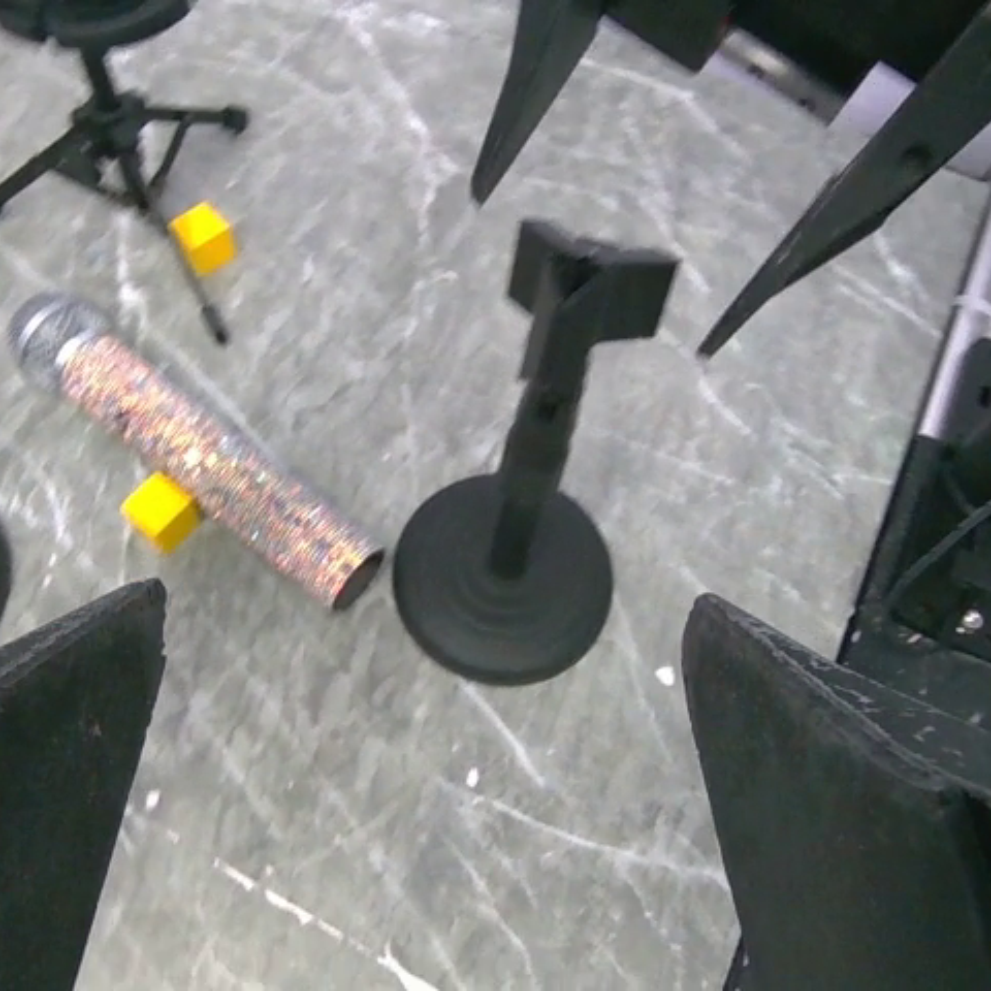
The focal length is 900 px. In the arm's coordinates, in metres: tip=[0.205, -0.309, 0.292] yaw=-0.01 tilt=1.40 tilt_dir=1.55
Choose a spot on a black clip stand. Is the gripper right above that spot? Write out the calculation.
Black clip stand: pixel (500, 558)
Going straight down, the gripper lands at: (403, 849)
Error right in the picture ≈ 0.041 m
Error up in the picture ≈ 0.124 m
Picture right, in the arm's axes = (cos(yaw), sin(yaw)) = (cos(-0.01), sin(-0.01)) = (1.000, -0.010)
Picture up, in the arm's axes = (-sin(yaw), cos(yaw)) = (0.010, 1.000)
Move = error right × picture right + error up × picture up = 0.041 × (1.000, -0.010) + 0.124 × (0.010, 1.000) = (0.042, 0.124) m
Goal = tip + move = (0.205, -0.309) + (0.042, 0.124) = (0.247, -0.185) m
Length of the move = √(0.042² + 0.124²) = 0.131 m
Lined up (within 0.02 m)? 0.131 ≥ 0.02, so no
